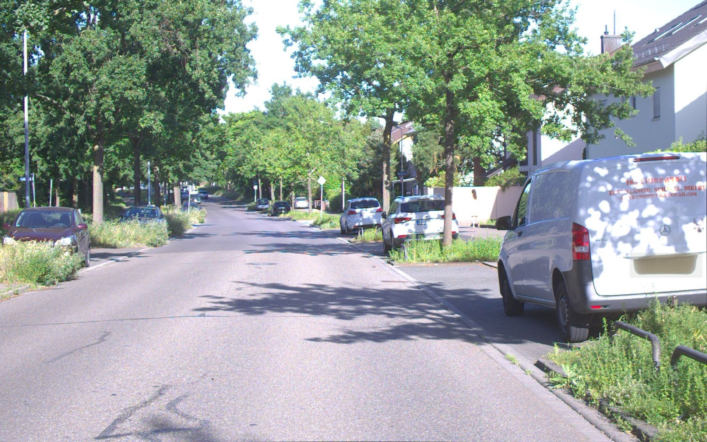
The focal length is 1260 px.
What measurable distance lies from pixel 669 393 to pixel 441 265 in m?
19.8

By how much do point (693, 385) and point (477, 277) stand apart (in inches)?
615

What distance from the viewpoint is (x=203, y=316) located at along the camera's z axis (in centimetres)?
1647

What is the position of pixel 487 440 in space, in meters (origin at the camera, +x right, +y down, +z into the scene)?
(0.88, 1.42, 8.09)

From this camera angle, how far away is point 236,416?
8.92m

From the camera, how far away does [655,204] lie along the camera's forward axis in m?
12.5

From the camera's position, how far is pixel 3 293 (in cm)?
2073

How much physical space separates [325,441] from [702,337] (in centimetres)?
415

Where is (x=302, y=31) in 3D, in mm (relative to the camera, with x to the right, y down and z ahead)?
(-1735, -6485, 44583)

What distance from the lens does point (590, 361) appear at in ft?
35.6

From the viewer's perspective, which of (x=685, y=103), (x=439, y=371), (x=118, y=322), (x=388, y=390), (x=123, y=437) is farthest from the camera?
(x=685, y=103)

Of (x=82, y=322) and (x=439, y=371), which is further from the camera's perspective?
(x=82, y=322)

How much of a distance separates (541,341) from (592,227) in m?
1.72

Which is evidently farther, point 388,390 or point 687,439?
point 388,390

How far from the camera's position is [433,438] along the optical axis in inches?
320

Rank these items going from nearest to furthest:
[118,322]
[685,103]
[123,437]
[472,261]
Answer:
1. [123,437]
2. [118,322]
3. [472,261]
4. [685,103]

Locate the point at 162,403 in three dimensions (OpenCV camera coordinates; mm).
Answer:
(-1407, 1386, 9395)

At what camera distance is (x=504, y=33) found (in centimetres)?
2750

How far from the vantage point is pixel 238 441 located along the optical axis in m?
7.97

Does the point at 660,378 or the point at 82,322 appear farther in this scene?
the point at 82,322

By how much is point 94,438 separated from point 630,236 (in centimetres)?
633

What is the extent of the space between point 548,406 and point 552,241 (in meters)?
4.61

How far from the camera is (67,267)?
24.1m
